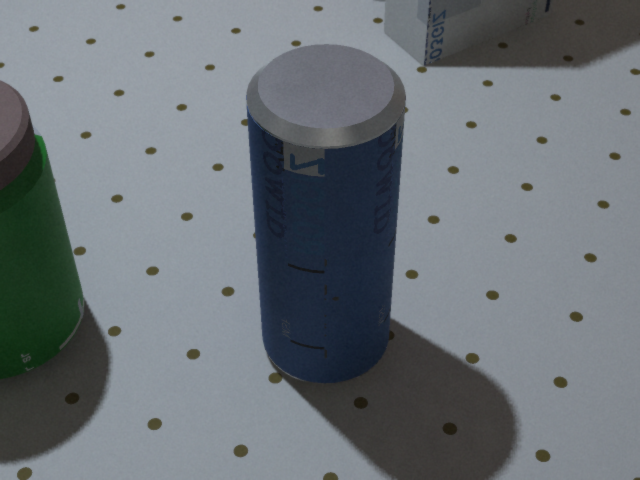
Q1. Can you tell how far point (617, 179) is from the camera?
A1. About 508 millimetres.

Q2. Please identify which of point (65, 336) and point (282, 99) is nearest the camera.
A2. Point (282, 99).

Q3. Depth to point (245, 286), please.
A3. About 460 millimetres.

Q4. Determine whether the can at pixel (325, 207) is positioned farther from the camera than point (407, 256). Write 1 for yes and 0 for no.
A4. 0

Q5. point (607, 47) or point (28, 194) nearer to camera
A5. Point (28, 194).

